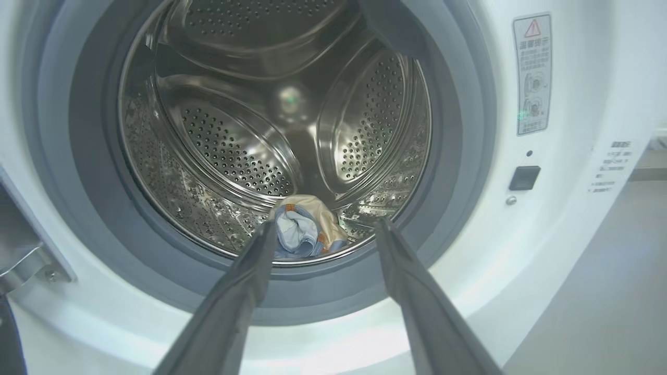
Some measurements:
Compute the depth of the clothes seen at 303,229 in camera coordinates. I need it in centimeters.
41.6 centimeters
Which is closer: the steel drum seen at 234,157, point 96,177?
Point 96,177
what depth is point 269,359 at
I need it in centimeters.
30.4 centimeters
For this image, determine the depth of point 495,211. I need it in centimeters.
23.5 centimeters
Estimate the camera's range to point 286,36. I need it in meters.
0.407 meters
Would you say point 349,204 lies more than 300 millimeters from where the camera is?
Yes
